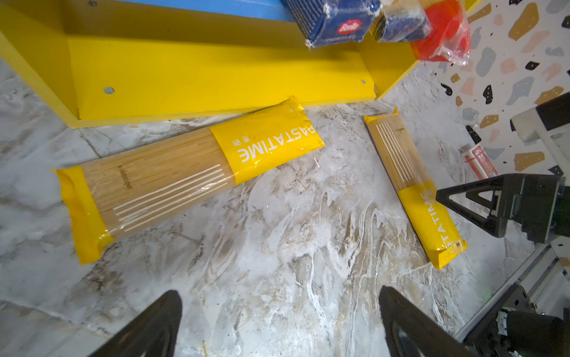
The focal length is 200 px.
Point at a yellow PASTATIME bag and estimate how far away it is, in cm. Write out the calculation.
Position in the image: (270, 136)
Endpoints: (256, 111), (280, 164)
Apparent size = √((280 − 256)² + (164 − 111)²) = 58 px
True size ≈ 7.7 cm
Distance from the camera = focal length × true size ÷ apparent size = 200 × 7.7 ÷ 58 = 26.6 cm
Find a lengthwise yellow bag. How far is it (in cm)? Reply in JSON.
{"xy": [127, 190], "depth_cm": 19.8}
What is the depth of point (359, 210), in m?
0.32
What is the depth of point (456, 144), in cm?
48.3
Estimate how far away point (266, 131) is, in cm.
26.9
